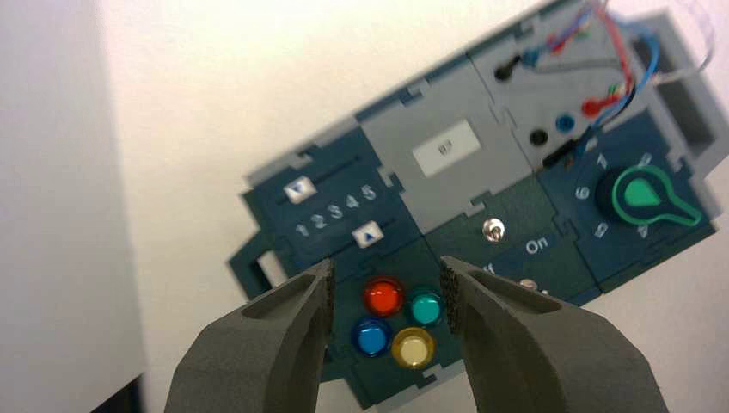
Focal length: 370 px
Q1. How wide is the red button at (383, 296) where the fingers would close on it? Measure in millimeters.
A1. 30 mm.

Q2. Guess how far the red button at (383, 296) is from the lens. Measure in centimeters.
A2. 28.3 cm.

